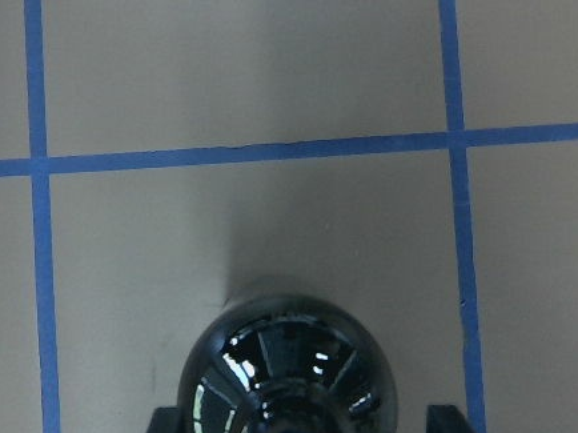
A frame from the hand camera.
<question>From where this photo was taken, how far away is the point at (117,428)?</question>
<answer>It's 34.7 centimetres away.</answer>
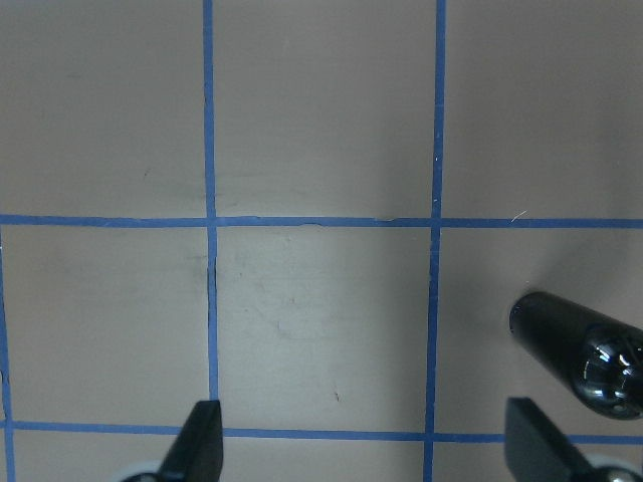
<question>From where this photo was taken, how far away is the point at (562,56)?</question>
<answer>It's 47.5 centimetres away.</answer>
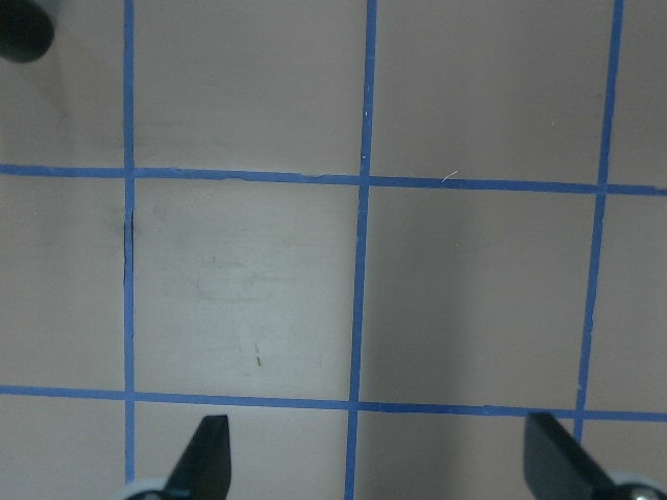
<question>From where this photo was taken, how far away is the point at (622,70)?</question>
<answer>It's 47.9 centimetres away.</answer>
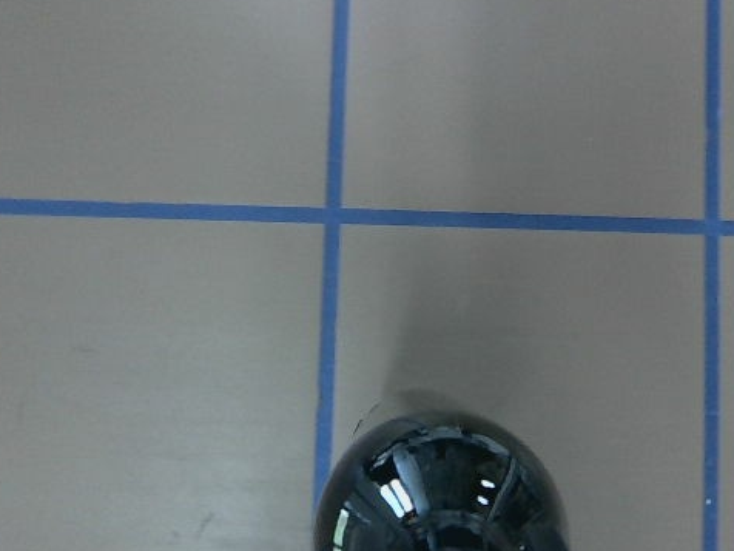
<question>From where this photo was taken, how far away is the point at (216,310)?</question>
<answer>It's 44.1 centimetres away.</answer>
